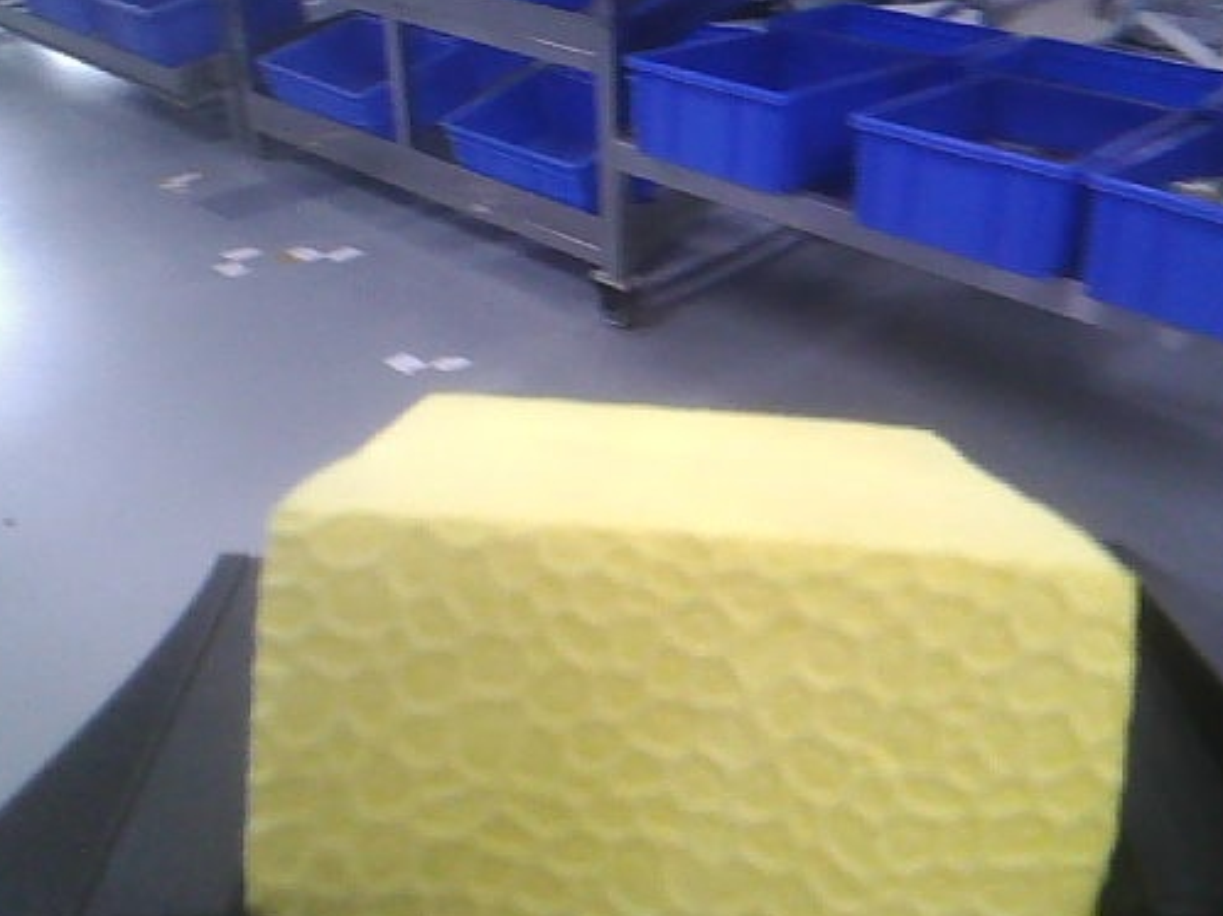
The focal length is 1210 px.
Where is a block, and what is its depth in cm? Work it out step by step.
Location: (607, 666)
Edge pixels: (256, 663), (1133, 663)
Span in the image = 1133 − 256 = 877 px
True span ≈ 5.7 cm
Distance from the camera = focal length × true span ÷ span in the image = 1210 × 5.7 ÷ 877 = 7.9 cm
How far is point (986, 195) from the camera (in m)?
1.685
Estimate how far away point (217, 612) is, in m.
0.102
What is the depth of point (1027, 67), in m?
2.205
